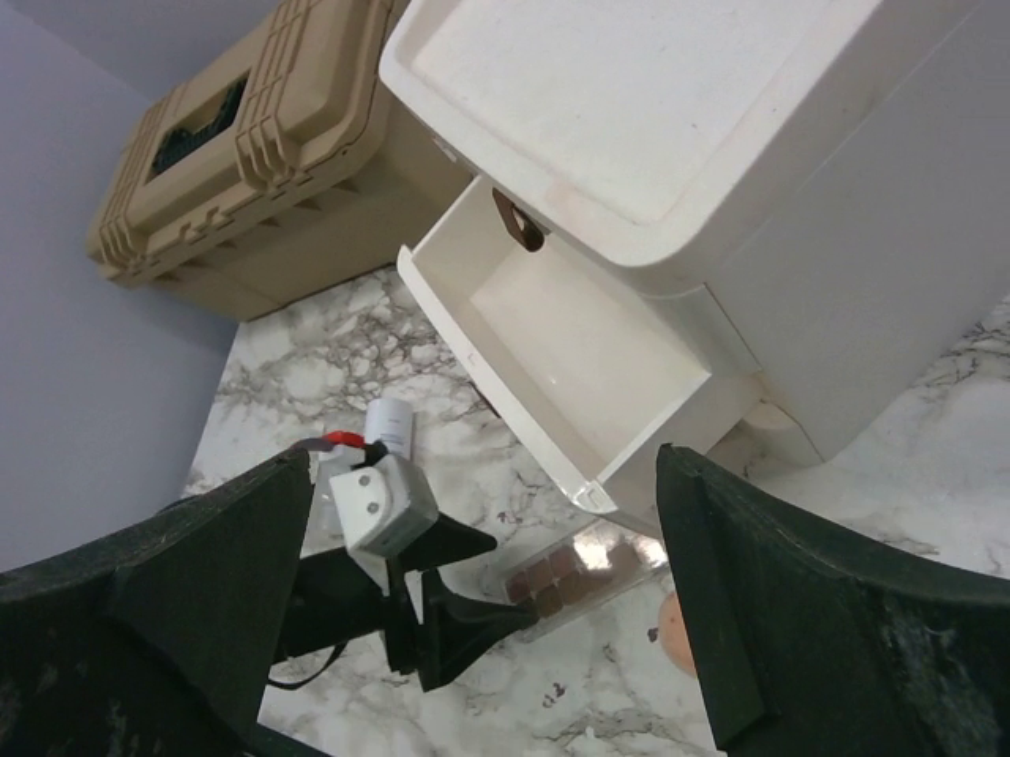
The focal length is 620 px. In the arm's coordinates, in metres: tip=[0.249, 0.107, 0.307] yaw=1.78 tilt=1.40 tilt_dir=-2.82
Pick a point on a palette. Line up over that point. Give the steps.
Palette: at (592, 573)
Going straight down, the gripper lands at: (780, 611)
Offset right in the picture ≈ -0.121 m
Offset up in the picture ≈ 0.037 m
Picture right, in the arm's axes = (cos(yaw), sin(yaw)) = (cos(1.78), sin(1.78)) = (-0.208, 0.978)
Picture up, in the arm's axes = (-sin(yaw), cos(yaw)) = (-0.978, -0.208)
Move = offset right × picture right + offset up × picture up = -0.121 × (-0.208, 0.978) + 0.037 × (-0.978, -0.208) = (-0.011, -0.126) m
Goal = tip + move = (0.249, 0.107) + (-0.011, -0.126) = (0.238, -0.019) m
Length of the move = √((-0.011)² + (-0.126)²) = 0.126 m
Lined up before moving (within 0.02 m)? 0.126 ≥ 0.02, so no
